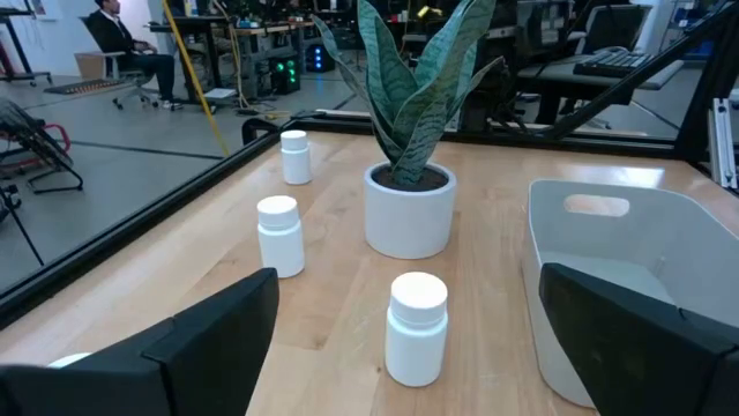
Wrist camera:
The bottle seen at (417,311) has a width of 3.7 centimeters.
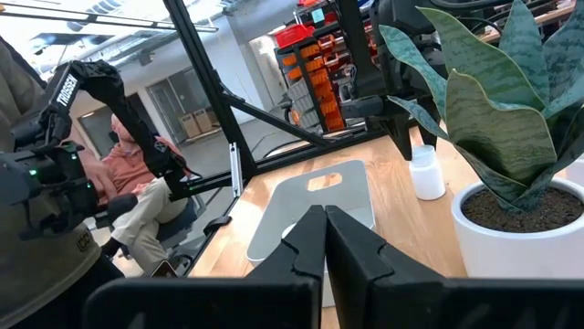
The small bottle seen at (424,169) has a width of 3.8 centimeters.
